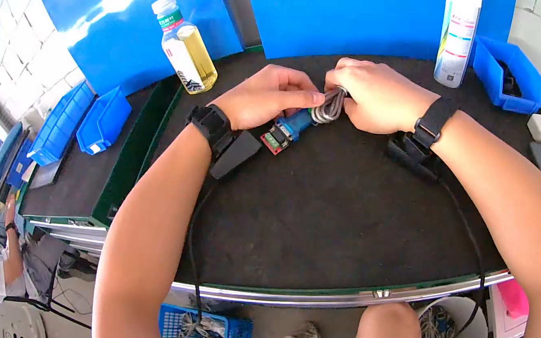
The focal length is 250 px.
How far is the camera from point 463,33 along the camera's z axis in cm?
23.4

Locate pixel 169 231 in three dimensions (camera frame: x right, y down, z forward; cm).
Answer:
(-10.9, 6.4, 24.4)

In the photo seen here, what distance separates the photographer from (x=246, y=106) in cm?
29.3

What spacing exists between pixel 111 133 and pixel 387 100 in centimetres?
52.7

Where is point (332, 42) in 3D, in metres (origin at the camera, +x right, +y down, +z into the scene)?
(0.106, -0.235, 0.404)

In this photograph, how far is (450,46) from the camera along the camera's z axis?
26.3 centimetres

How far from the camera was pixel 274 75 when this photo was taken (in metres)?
0.314

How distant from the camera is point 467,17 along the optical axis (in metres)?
0.213

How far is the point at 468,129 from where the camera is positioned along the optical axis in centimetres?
17.4

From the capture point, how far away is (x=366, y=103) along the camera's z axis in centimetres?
25.6

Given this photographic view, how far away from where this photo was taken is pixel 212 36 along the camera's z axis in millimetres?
464

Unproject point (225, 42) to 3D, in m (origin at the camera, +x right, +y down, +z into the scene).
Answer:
(-0.098, -0.258, 0.457)

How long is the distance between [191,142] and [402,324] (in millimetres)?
474

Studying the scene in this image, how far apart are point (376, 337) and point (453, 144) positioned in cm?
40.0

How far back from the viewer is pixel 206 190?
29.6 centimetres
